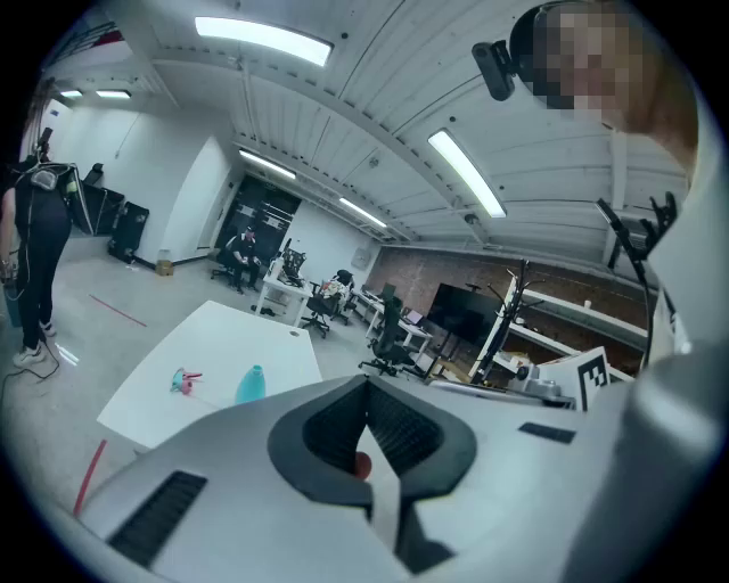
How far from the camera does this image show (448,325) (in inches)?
107.60

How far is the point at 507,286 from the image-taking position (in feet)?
8.003

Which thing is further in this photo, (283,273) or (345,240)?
(345,240)

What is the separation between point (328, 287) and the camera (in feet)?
9.587

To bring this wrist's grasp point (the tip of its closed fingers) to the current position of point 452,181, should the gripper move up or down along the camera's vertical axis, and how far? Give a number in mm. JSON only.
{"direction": "up", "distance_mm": 1684}

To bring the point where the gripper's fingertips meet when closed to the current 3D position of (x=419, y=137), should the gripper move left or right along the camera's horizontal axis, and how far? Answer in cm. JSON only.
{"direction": "right", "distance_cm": 68.6}

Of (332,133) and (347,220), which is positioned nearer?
(332,133)

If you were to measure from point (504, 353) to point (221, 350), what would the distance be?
267.4 centimetres

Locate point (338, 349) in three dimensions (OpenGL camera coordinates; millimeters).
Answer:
(-407, -968, -2831)

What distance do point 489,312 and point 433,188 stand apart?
78.48 inches

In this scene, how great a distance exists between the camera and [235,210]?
3.950m

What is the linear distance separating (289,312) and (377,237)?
3.372 meters

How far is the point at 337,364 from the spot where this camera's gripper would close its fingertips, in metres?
2.488

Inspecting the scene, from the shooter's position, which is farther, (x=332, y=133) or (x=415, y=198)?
(x=415, y=198)

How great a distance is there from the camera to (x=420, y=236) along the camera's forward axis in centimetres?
448.5

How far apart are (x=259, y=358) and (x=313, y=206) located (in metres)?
4.970

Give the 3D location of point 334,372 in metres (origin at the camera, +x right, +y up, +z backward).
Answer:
(-0.375, -1.066, -2.131)

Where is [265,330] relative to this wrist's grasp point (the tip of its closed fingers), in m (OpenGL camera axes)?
(-0.523, -0.153, -0.727)

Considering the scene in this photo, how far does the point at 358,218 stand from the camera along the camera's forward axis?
463.9cm

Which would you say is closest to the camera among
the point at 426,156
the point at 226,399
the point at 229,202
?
the point at 226,399

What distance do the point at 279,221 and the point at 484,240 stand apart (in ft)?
16.782

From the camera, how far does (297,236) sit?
15.109 ft

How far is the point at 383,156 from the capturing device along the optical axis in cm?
225.9

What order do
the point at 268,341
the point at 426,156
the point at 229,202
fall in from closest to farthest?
the point at 268,341 → the point at 426,156 → the point at 229,202

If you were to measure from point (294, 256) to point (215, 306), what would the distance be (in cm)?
133.0

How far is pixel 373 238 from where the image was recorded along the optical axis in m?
5.234

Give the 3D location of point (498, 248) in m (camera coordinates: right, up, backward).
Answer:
(2.556, 0.821, -2.714)
